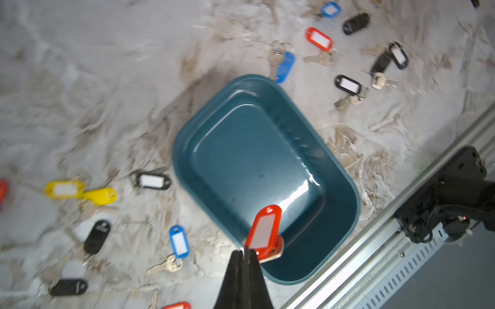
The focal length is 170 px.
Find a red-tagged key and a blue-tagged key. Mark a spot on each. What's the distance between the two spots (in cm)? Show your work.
Red-tagged key: pixel (315, 35), depth ~ 27.9 cm
Blue-tagged key: pixel (178, 233), depth ~ 26.2 cm
Offset across the image ~ 36.0 cm
Depth offset = 27.9 - 26.2 = 1.7 cm
Distance = sqrt(offset across the image**2 + depth offset**2) = sqrt(36.0**2 + 1.7**2) = 36.0 cm
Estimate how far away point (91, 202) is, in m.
0.24
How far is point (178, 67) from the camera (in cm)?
25.4
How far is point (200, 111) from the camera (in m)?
0.20
